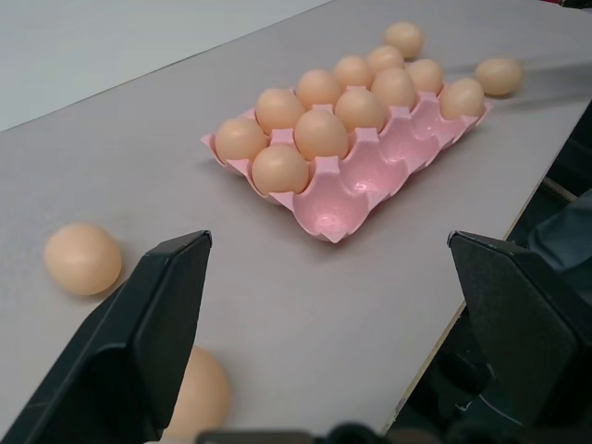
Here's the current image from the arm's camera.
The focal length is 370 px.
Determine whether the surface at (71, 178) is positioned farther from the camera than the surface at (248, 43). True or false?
false
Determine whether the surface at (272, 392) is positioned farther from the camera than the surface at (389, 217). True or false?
false
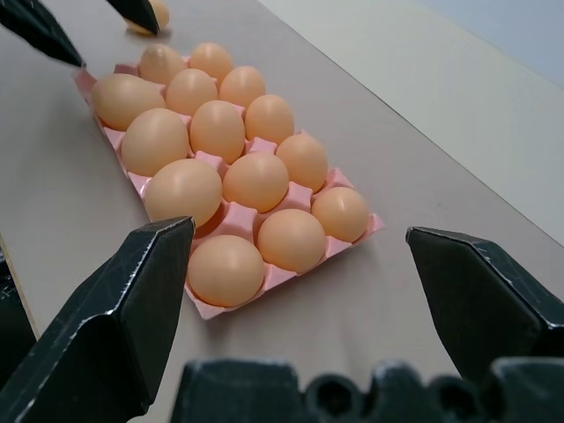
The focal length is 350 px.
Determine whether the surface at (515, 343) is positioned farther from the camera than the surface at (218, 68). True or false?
false
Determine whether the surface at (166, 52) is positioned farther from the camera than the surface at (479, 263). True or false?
true
